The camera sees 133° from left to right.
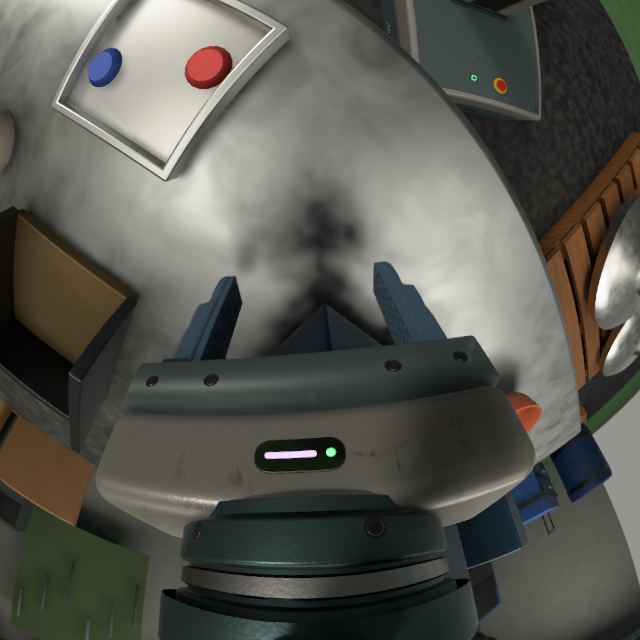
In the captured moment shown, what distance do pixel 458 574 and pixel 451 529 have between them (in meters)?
0.025

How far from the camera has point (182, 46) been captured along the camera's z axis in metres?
0.085

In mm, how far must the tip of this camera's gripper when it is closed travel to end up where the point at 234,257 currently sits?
54

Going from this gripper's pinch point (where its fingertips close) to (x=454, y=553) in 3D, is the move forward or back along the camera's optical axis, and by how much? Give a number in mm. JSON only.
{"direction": "back", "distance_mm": 78}

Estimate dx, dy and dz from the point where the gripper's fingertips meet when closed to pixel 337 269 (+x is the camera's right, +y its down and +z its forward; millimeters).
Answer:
(20, -12, 23)

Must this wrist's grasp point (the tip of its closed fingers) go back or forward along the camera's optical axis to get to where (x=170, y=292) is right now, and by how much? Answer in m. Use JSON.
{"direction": "forward", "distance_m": 0.025}

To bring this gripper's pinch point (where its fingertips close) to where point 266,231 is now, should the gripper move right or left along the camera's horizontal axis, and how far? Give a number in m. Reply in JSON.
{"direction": "left", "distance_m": 0.025}

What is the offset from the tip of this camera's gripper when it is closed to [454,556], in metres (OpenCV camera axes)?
(0.070, 0.130, -0.080)

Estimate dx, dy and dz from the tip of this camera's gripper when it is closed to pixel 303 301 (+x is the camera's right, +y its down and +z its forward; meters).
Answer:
(-0.003, 0.009, 0.037)

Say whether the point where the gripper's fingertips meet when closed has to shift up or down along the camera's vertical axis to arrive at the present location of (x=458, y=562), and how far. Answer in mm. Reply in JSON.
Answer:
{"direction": "down", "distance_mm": 133}

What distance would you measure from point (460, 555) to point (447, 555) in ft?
0.047

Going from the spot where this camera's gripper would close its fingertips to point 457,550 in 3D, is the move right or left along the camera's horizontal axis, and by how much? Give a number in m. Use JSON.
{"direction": "right", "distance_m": 0.073}

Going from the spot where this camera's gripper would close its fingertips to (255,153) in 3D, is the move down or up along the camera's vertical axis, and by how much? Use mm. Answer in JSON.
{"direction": "up", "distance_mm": 74}

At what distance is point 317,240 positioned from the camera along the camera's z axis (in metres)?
0.172

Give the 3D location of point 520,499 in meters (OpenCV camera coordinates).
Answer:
(1.592, 1.425, 1.454)

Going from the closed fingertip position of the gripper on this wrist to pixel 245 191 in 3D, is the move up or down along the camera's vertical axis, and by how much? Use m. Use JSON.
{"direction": "up", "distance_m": 0.055}

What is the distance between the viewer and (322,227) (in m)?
0.168

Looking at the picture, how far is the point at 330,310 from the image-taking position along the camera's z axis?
16.8 centimetres

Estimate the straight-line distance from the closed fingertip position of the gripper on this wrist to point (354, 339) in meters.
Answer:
0.045
